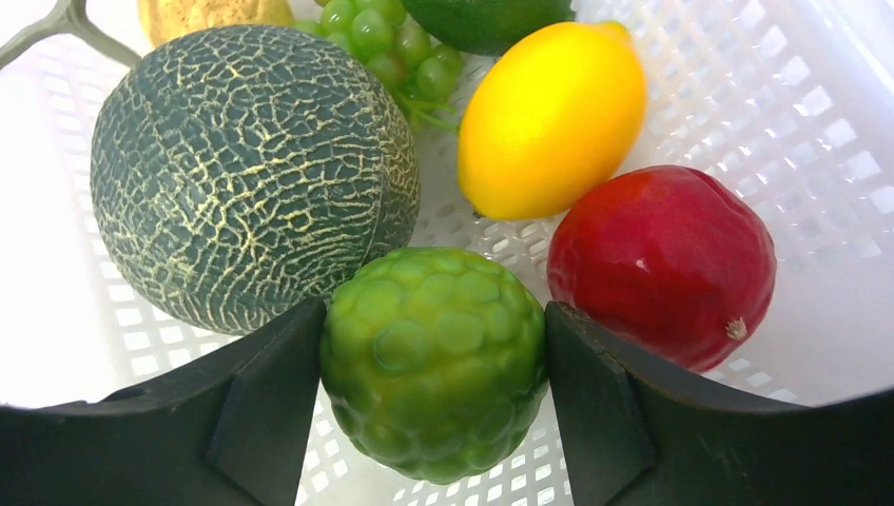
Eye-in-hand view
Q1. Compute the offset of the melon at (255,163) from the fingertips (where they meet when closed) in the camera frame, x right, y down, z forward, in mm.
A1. (-51, -43, -19)

